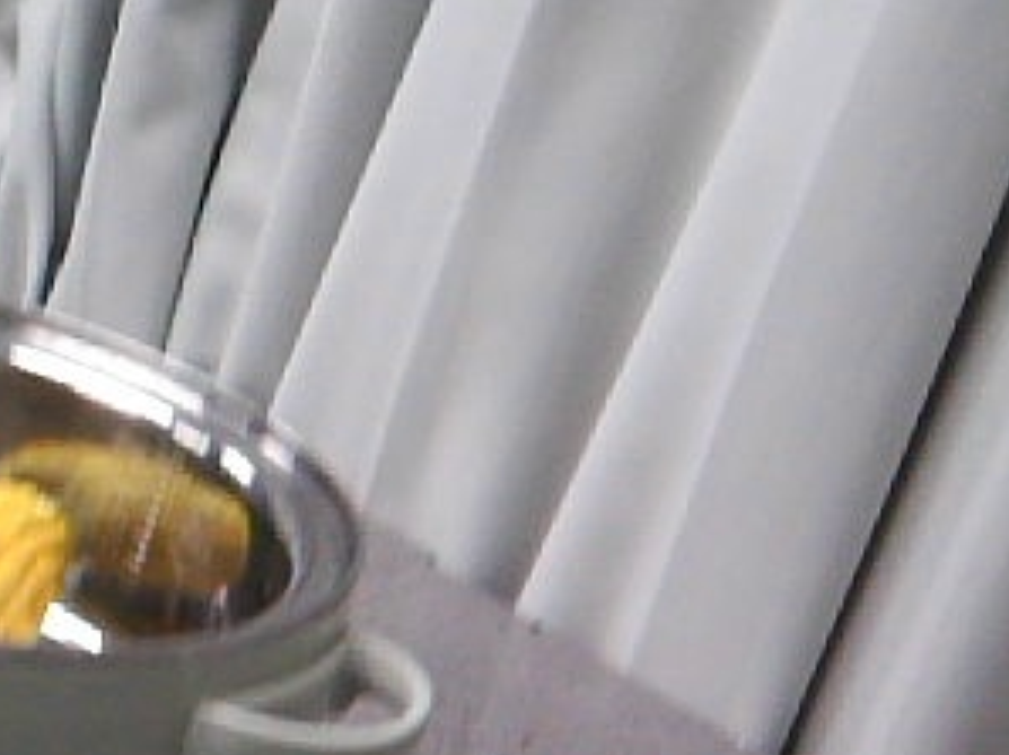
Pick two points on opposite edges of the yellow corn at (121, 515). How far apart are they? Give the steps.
True size ≈ 4.2 cm
Opposite edges: (106, 576), (138, 448)
Apparent size = √((138 − 106)² + (576 − 448)²) = 132 px
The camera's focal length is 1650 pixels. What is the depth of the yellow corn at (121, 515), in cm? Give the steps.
Distance = focal length × true size ÷ apparent size = 1650 × 4.2 ÷ 132 = 52.5 cm
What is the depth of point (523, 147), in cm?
78.8
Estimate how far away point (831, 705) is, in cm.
77.5
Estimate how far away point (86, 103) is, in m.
0.942
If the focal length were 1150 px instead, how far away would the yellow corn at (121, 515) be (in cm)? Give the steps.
Distance = focal length × true size ÷ apparent size = 1150 × 4.2 ÷ 132 = 36.6 cm
